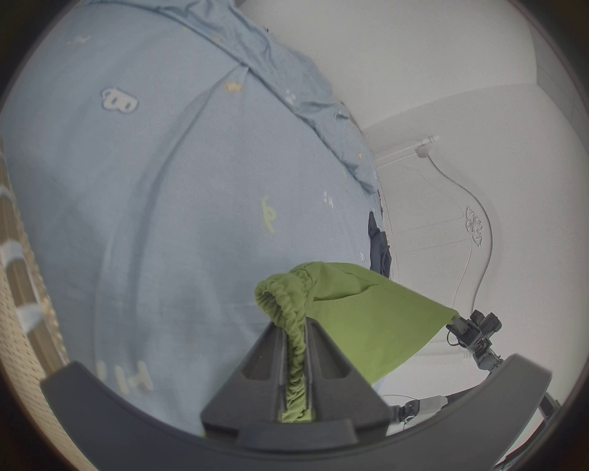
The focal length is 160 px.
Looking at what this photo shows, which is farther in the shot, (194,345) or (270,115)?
(270,115)

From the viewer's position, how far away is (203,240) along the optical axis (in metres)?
0.140

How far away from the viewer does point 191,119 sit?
0.471 feet

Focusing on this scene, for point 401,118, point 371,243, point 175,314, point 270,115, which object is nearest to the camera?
point 175,314

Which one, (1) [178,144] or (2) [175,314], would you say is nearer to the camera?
(2) [175,314]

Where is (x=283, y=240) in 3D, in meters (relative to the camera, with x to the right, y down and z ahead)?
(-0.015, 0.007, 0.226)

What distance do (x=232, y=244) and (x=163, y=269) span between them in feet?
0.242

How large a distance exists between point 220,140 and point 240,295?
188mm

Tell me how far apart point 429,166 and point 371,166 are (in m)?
0.583

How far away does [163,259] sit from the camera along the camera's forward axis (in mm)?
109

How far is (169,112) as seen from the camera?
121 millimetres

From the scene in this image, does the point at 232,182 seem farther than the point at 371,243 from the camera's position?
No

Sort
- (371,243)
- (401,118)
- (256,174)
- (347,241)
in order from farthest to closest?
(401,118) > (371,243) > (347,241) > (256,174)

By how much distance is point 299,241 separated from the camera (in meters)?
0.253

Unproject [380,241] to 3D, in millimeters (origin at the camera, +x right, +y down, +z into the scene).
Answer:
(358, 23, 614)

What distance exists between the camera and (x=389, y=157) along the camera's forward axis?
1.045 meters

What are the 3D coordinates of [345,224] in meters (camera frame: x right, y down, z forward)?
(0.139, -0.031, 0.422)

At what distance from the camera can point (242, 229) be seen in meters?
0.178

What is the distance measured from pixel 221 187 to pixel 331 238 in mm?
245

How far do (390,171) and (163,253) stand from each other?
132.7 centimetres

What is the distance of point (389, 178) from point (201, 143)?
1220mm

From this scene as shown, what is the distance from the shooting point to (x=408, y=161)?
0.936 meters

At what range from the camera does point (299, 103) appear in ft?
1.107
